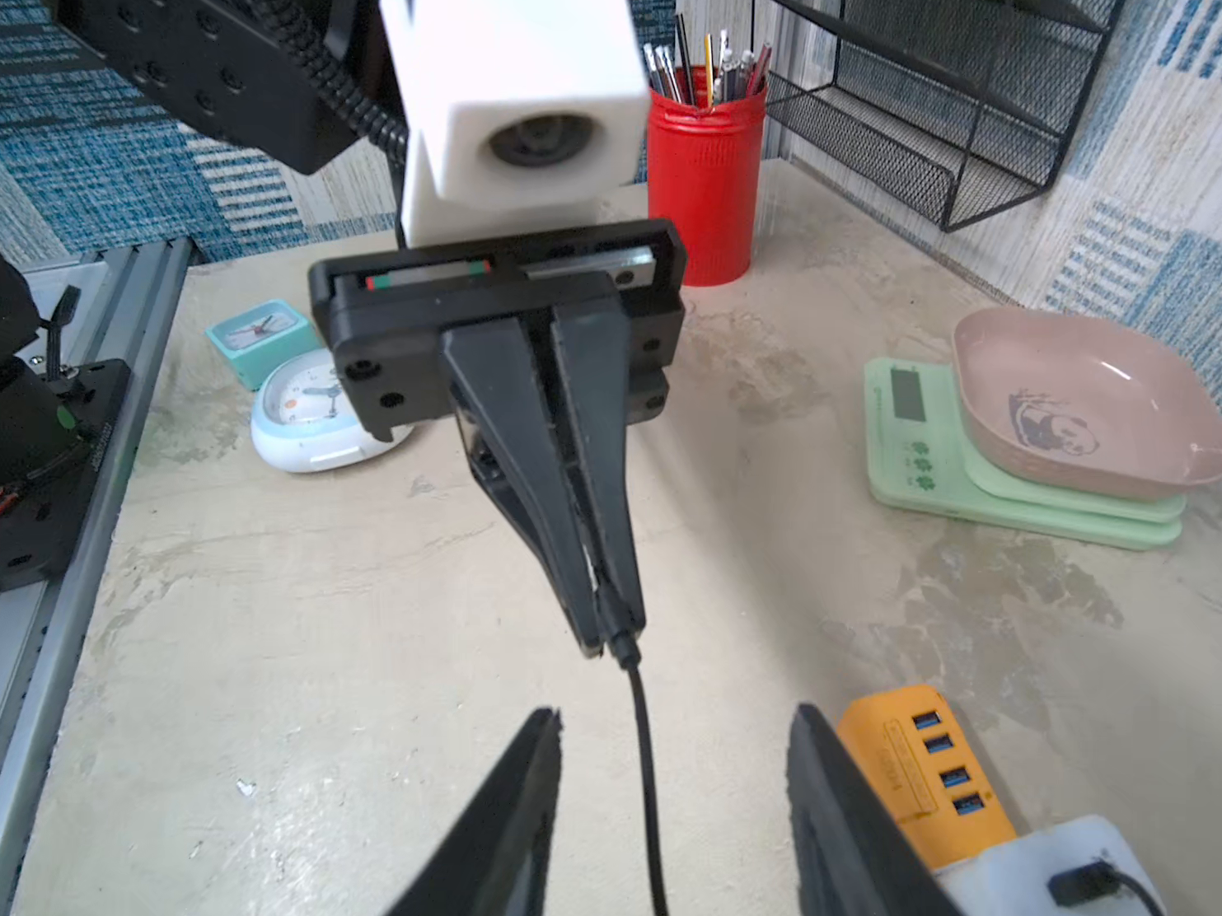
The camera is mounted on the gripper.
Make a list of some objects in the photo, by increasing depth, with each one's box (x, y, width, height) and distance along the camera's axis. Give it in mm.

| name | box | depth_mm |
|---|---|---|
| orange USB hub | [836, 685, 181, 186] | 243 |
| white round clock | [251, 348, 161, 125] | 367 |
| green kitchen scale | [865, 358, 320, 192] | 370 |
| teal square clock | [205, 300, 116, 91] | 433 |

